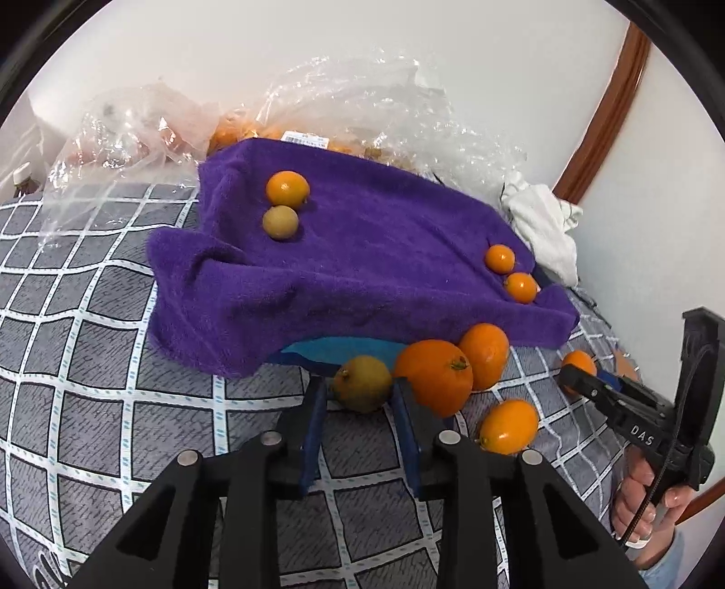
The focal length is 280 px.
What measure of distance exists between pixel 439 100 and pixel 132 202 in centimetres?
45.2

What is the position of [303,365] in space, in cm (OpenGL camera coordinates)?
(-2.6, -2.5, -13.2)

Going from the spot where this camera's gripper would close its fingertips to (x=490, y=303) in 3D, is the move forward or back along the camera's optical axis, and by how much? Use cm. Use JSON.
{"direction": "forward", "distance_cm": 3.5}

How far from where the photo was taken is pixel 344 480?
102 millimetres

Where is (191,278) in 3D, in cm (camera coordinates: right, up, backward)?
(-6.8, 1.4, -9.8)

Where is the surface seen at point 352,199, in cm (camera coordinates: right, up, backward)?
(-0.5, 11.6, -26.4)

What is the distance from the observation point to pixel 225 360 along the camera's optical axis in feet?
0.362

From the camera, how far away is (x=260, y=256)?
0.531 ft

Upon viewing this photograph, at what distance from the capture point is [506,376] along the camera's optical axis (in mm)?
183

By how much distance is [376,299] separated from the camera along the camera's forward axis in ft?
0.442

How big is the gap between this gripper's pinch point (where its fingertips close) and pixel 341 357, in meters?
0.020

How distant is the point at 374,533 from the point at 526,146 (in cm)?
68.2

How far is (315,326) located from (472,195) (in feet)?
1.356

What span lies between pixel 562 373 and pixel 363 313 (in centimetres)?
18.0

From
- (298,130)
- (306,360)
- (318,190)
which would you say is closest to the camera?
(306,360)

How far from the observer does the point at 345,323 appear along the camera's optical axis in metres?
0.139

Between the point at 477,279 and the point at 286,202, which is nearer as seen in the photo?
the point at 286,202

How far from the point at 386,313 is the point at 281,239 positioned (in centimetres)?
9.0

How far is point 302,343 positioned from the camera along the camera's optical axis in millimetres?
138

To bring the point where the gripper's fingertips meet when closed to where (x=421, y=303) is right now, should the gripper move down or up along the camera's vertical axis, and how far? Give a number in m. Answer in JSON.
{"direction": "up", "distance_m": 0.040}

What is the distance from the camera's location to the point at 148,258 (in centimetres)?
9.9

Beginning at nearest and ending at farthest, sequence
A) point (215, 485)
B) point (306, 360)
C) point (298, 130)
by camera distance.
point (215, 485)
point (306, 360)
point (298, 130)

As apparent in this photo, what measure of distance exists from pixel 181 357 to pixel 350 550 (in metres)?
0.109

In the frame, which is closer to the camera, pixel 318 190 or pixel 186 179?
pixel 186 179

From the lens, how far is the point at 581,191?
0.490m

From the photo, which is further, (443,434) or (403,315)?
(403,315)

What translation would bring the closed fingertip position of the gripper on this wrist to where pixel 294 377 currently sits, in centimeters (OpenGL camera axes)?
(-3.0, 0.5, 0.5)
